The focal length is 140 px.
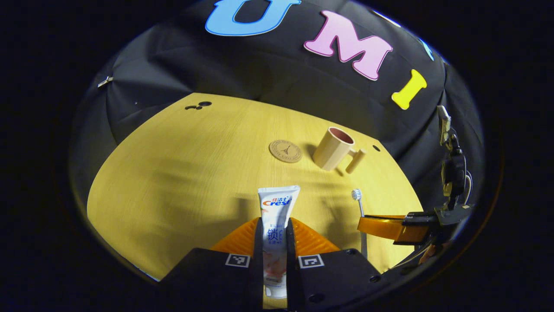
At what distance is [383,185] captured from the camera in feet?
1.207

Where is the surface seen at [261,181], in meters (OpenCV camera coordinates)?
(-0.030, 0.047, 0.266)

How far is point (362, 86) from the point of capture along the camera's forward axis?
0.432m

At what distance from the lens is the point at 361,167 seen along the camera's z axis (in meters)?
0.407

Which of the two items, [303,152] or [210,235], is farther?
[303,152]

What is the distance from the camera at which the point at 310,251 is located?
7.6 centimetres

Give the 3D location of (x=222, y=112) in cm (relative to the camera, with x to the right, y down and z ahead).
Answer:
(-18.7, -18.5, 42.5)

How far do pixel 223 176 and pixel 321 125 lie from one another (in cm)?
48.3

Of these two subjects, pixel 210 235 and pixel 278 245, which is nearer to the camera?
pixel 278 245

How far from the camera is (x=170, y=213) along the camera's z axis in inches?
6.20

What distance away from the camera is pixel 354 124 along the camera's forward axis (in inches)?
24.49

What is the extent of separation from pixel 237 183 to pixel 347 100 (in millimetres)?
587

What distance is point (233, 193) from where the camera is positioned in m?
0.228

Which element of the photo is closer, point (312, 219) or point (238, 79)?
point (312, 219)

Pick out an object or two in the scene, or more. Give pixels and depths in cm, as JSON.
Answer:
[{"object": "brush", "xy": [356, 195], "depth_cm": 20.9}]

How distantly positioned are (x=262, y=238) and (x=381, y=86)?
733 mm

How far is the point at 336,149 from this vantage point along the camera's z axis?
0.975 ft

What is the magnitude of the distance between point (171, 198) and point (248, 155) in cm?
19.4
